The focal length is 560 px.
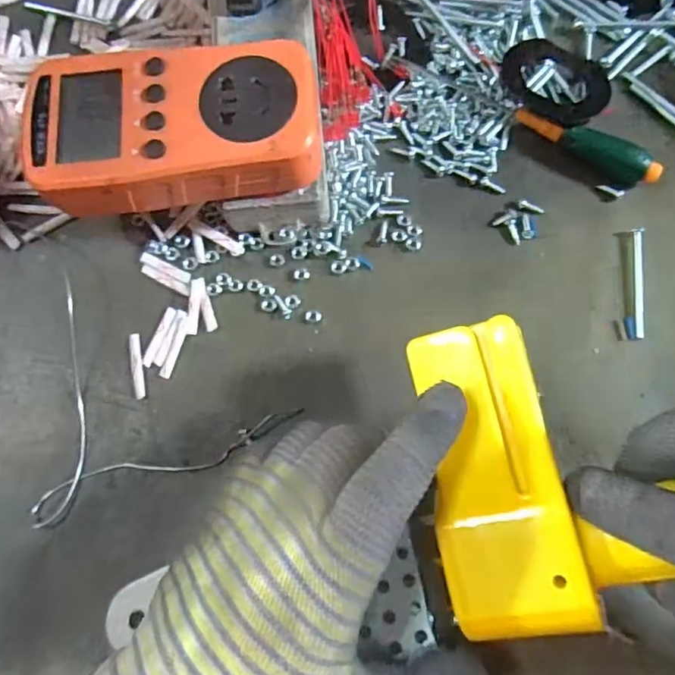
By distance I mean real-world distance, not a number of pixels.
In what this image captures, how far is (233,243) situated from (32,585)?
0.588 ft

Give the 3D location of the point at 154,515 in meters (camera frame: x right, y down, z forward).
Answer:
(-0.084, 0.081, 0.260)

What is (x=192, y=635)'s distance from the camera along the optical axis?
0.18 m

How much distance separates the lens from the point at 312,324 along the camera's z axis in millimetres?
276

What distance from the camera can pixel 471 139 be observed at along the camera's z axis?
294 millimetres

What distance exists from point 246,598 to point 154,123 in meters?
0.18

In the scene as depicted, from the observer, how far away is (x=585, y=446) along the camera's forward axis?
26.1cm

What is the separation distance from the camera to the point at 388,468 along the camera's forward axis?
17.9 cm

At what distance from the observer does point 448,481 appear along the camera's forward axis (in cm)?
20.6

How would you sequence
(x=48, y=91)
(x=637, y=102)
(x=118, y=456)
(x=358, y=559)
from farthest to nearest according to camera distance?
(x=637, y=102) → (x=118, y=456) → (x=48, y=91) → (x=358, y=559)

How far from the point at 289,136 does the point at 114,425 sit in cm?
15.6

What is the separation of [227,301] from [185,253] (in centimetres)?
3.4

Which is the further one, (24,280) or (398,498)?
(24,280)

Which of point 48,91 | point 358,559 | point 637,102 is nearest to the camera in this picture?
point 358,559

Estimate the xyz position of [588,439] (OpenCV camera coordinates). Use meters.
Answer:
(0.116, 0.047, 0.262)

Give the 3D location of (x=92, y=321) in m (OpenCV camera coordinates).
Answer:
(-0.123, -0.008, 0.280)

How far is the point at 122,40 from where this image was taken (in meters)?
0.31

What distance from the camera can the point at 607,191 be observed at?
0.29m

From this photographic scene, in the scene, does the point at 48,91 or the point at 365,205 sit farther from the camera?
the point at 365,205

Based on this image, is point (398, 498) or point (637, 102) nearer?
point (398, 498)

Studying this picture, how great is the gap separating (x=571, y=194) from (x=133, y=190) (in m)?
0.22

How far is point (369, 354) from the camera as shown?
272 mm

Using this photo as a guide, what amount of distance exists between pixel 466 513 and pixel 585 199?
0.593 ft
